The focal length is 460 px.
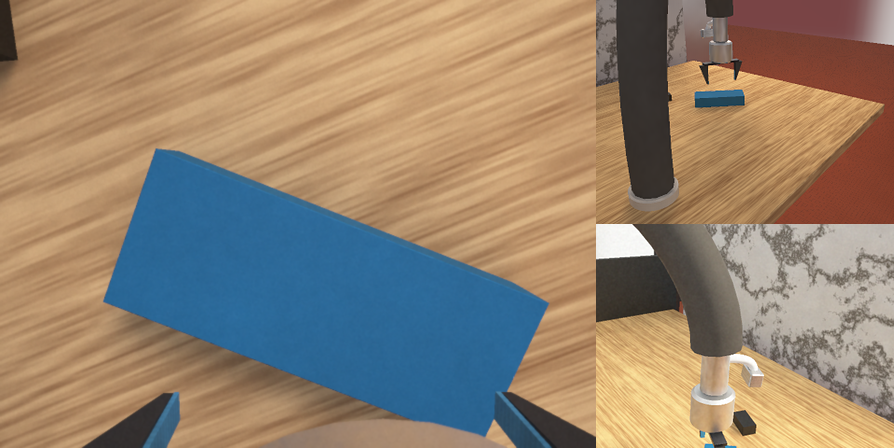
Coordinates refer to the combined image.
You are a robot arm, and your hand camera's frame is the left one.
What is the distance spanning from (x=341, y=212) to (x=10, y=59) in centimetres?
14.9

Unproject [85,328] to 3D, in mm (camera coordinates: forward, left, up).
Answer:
(204, 94, -46)

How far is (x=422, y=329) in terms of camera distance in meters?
0.169

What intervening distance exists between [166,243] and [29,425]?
12.1cm

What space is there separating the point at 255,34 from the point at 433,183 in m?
0.095

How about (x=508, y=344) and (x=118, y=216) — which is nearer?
(x=508, y=344)

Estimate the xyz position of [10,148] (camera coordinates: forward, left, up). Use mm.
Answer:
(195, 121, 32)

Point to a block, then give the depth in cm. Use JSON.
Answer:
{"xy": [321, 295], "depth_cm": 16.8}

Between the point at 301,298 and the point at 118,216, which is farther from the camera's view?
the point at 118,216

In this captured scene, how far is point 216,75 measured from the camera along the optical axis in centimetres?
19.0

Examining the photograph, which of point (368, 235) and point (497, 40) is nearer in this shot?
point (368, 235)

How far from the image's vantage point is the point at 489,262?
7.75 inches

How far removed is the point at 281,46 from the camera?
7.38 inches

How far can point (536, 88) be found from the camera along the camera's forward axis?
0.615 feet

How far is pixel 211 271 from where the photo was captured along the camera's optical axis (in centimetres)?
16.8

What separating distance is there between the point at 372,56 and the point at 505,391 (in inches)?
5.43

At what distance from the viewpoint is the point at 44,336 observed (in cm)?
20.5

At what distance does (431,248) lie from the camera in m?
0.197
